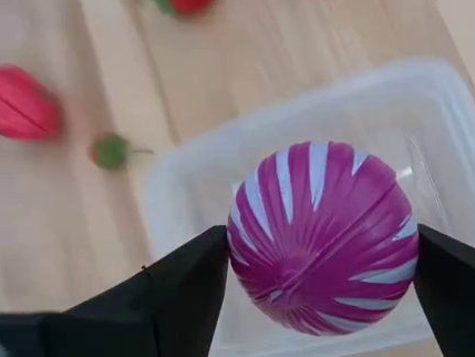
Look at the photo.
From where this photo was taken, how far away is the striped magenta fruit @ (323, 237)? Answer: ~0.087 meters
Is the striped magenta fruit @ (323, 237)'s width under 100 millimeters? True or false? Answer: true
